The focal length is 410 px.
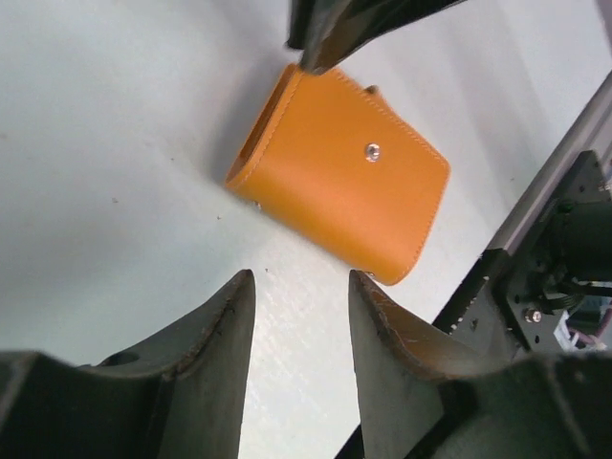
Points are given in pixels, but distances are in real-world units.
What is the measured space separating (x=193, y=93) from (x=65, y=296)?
97mm

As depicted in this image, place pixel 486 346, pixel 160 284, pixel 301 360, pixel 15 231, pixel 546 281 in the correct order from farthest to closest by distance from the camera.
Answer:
pixel 546 281, pixel 486 346, pixel 301 360, pixel 160 284, pixel 15 231

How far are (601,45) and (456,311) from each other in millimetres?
357

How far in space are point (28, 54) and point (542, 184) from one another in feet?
1.165

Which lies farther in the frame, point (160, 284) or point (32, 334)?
point (160, 284)

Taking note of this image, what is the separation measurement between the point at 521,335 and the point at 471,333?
0.051 m

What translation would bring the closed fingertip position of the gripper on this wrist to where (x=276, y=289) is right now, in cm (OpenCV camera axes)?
(-1.2, 1.0, 4.6)

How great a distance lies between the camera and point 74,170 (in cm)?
15.1

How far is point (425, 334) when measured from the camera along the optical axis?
0.087 meters

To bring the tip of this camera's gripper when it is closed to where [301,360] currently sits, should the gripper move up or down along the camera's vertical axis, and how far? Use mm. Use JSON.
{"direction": "down", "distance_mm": 46}

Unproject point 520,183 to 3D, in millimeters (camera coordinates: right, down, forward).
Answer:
(168, -36, 321)

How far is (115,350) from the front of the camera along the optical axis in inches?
6.11

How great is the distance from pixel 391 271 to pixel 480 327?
10.9cm

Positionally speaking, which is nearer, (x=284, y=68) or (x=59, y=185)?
(x=59, y=185)

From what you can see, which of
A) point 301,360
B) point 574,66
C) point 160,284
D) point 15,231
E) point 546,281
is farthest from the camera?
point 574,66

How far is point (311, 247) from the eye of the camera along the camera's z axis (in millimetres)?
208

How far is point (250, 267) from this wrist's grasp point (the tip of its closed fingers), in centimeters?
4.6

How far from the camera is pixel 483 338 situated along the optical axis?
0.915 ft

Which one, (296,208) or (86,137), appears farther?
(296,208)

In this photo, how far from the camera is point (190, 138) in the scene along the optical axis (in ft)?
0.578

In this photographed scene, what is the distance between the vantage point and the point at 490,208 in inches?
11.66

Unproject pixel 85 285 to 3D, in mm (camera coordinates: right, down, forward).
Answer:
(-82, 21, 151)

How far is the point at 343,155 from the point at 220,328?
120mm

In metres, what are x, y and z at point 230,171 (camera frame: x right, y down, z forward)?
(-0.033, -0.026, 0.183)

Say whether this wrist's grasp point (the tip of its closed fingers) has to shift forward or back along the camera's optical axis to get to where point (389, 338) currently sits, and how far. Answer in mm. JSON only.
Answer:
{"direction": "back", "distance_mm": 65}

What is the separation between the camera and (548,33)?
0.361 meters

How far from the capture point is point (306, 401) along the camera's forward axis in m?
0.201
